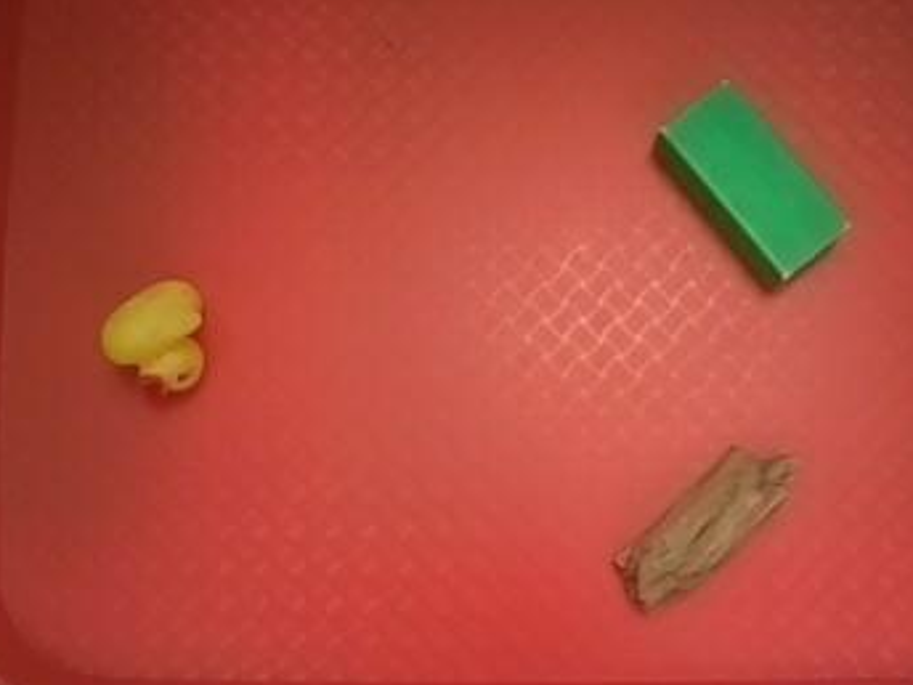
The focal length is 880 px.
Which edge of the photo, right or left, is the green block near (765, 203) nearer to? right
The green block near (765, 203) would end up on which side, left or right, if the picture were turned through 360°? right
